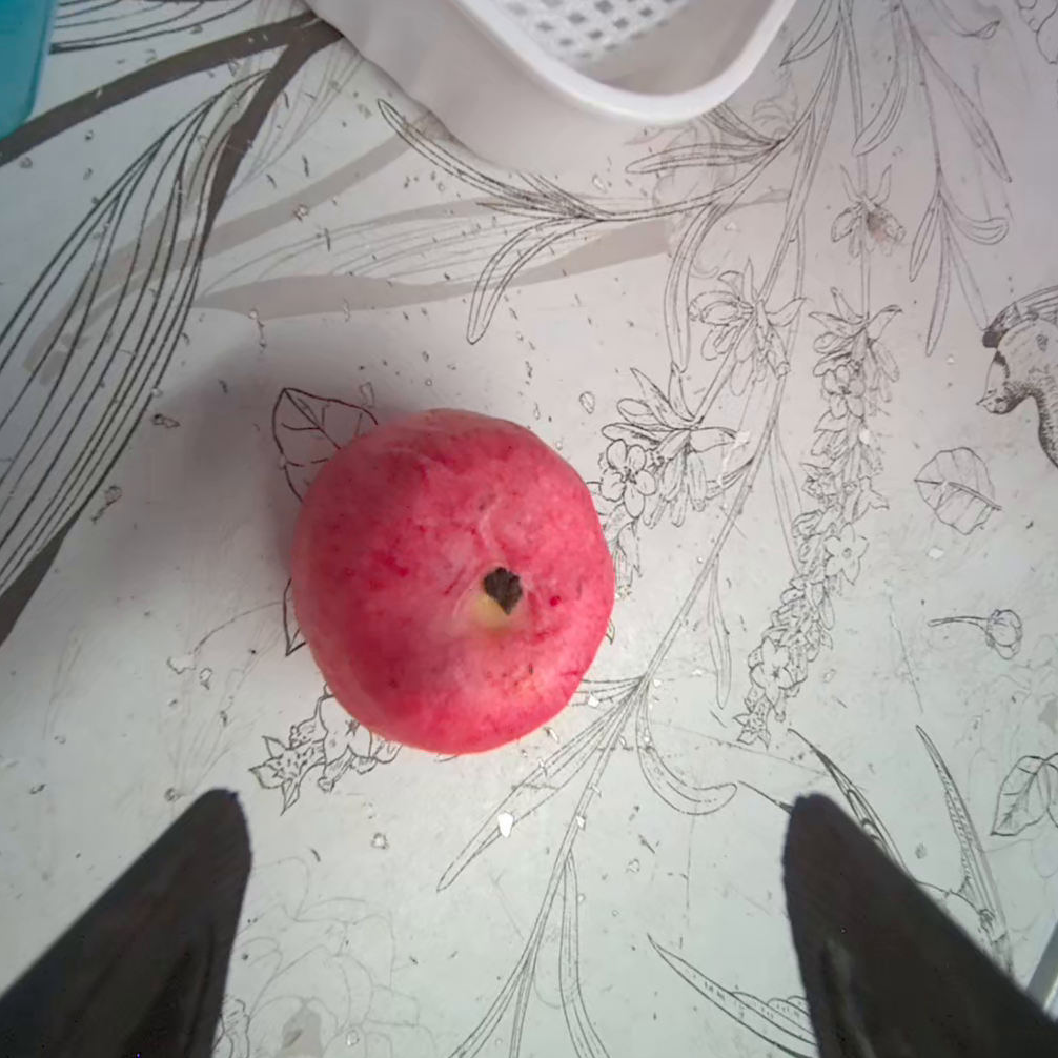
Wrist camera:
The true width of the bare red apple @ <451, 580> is 6.4cm.
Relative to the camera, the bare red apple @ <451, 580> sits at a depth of 13.5cm.
